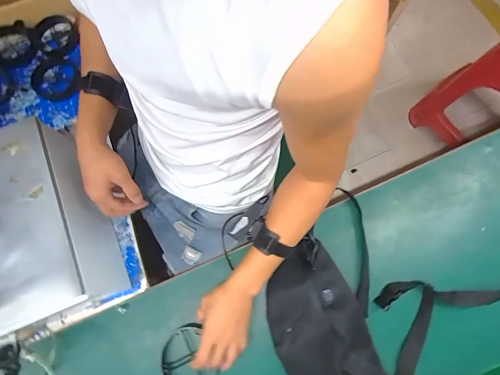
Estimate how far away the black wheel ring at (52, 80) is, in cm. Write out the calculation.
Edge pixels: (30, 77), (79, 77)
True size ≈ 11.3 cm
Size in the image = 79 - 30 = 49 px
Focal length ≈ 300 px
Depth = focal length * true size / size in the image = 300 * 11.3 / 49 = 69.2 cm
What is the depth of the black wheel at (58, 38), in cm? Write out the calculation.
Edge pixels: (33, 35), (79, 35)
True size ≈ 10.8 cm
Size in the image = 79 - 33 = 46 px
Depth = focal length * true size / size in the image = 300 * 10.8 / 46 = 70.4 cm
